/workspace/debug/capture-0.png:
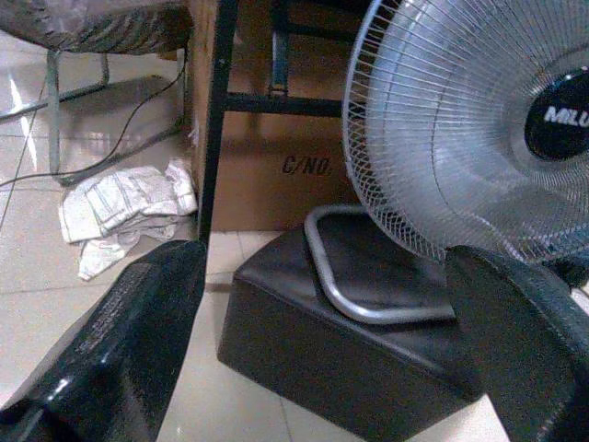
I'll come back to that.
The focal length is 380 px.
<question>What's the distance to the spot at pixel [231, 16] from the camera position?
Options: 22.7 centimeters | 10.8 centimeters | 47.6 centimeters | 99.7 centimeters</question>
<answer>47.6 centimeters</answer>
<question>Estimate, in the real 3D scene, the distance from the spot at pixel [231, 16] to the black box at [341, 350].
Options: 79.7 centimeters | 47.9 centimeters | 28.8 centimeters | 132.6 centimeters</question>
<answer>47.9 centimeters</answer>
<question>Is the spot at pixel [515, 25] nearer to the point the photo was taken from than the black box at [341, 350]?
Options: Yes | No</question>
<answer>Yes</answer>
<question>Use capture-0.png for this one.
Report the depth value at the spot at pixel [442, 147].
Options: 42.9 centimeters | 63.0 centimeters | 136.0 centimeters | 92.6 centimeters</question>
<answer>42.9 centimeters</answer>
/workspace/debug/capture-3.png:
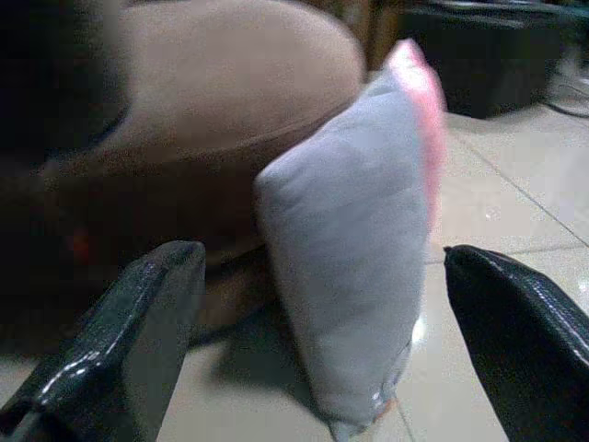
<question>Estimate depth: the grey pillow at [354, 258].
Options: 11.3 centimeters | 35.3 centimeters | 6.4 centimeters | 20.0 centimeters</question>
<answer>35.3 centimeters</answer>
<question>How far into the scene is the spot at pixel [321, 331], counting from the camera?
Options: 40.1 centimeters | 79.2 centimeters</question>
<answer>40.1 centimeters</answer>
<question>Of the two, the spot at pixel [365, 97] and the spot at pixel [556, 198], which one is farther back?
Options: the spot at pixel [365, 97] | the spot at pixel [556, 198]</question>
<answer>the spot at pixel [556, 198]</answer>
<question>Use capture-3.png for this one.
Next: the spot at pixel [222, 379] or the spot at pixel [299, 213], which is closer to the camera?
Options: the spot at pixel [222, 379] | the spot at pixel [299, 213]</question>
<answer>the spot at pixel [299, 213]</answer>
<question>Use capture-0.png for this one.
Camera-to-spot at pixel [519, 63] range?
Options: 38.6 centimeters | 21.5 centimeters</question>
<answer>38.6 centimeters</answer>
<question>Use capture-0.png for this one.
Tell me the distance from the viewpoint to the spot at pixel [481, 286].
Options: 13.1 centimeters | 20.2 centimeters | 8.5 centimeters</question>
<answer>8.5 centimeters</answer>
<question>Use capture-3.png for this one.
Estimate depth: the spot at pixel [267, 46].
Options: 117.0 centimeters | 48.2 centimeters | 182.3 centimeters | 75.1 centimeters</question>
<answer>48.2 centimeters</answer>
